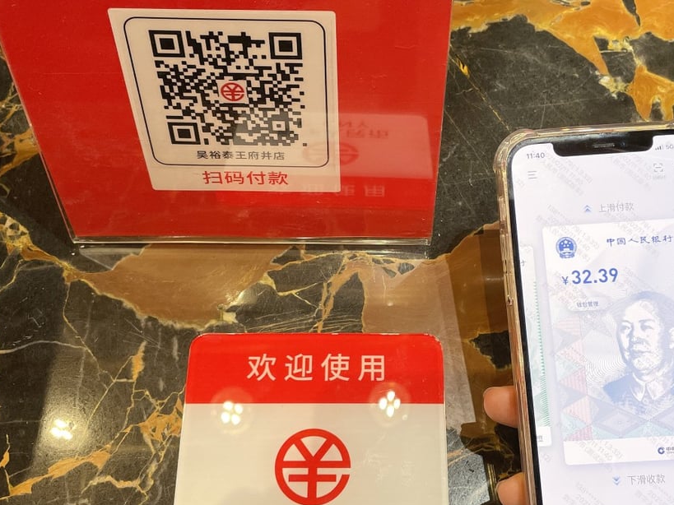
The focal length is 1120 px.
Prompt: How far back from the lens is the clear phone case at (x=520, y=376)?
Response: Its depth is about 38.5 centimeters.

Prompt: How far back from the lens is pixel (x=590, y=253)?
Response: Its depth is about 39.1 centimeters.

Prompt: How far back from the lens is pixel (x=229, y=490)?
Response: Its depth is about 38.7 centimeters.

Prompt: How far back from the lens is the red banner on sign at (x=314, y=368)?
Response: Its depth is about 40.3 centimeters.

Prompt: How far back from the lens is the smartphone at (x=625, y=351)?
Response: Its depth is about 38.8 centimeters.

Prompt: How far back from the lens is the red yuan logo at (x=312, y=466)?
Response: Its depth is about 38.8 centimeters.

